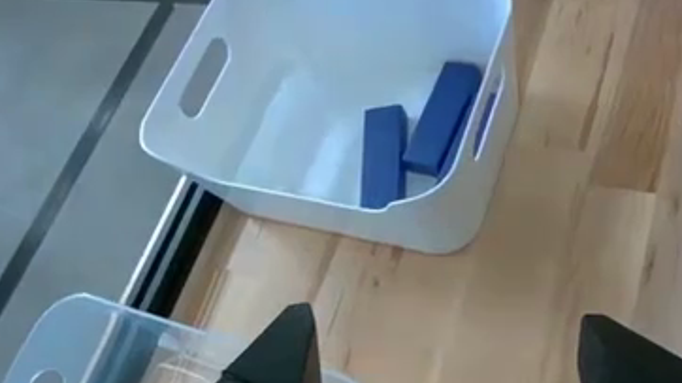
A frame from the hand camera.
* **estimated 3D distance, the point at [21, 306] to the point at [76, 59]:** 88cm.
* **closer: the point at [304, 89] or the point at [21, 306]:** The point at [304, 89].
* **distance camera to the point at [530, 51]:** 39cm.
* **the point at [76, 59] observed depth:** 222cm.
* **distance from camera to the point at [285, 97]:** 46cm.
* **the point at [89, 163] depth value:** 193cm.
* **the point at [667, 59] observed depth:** 35cm.
